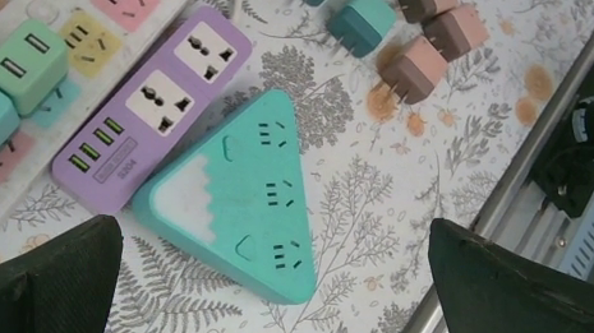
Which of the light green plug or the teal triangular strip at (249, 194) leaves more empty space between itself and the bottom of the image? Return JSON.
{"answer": "the light green plug"}
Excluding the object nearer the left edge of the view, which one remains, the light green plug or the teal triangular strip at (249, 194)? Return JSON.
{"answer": "the teal triangular strip"}
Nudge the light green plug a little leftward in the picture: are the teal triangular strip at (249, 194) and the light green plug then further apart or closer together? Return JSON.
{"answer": "further apart"}
